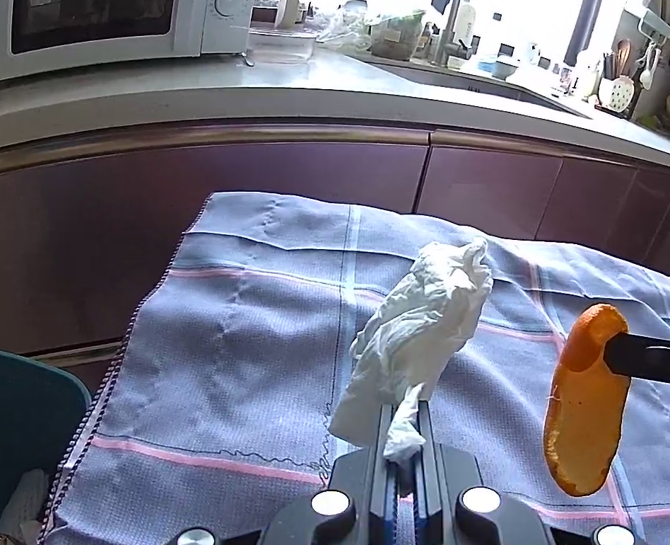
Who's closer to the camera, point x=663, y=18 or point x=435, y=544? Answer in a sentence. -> For point x=663, y=18 versus point x=435, y=544, closer to the camera is point x=435, y=544.
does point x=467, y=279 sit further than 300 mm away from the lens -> no
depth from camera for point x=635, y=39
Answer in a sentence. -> From the viewpoint of this photo, point x=635, y=39 is 1295 mm away.
